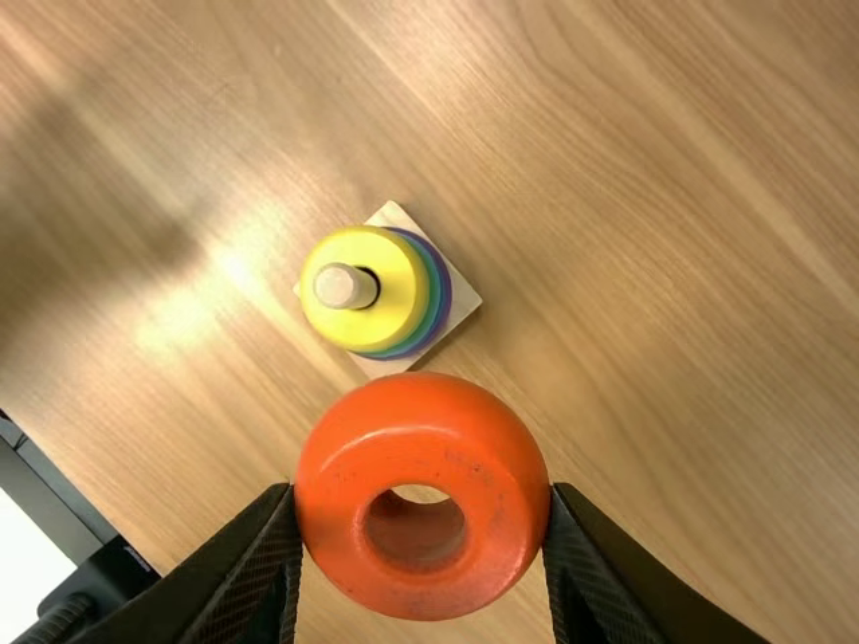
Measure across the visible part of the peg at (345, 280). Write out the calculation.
Actual size ≈ 1.3 cm
Edges: (345, 264), (345, 309)
Size in pixels = 309 - 264 = 45 px
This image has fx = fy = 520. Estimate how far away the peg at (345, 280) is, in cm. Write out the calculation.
Distance = focal length · actual size / size in pixels = 520 · 1.3 / 45 = 15.0 cm
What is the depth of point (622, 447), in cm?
34.0
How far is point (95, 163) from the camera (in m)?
0.34
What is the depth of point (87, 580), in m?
0.35
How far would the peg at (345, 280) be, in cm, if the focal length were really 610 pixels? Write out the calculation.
Distance = focal length · actual size / size in pixels = 610 · 1.3 / 45 = 17.6 cm
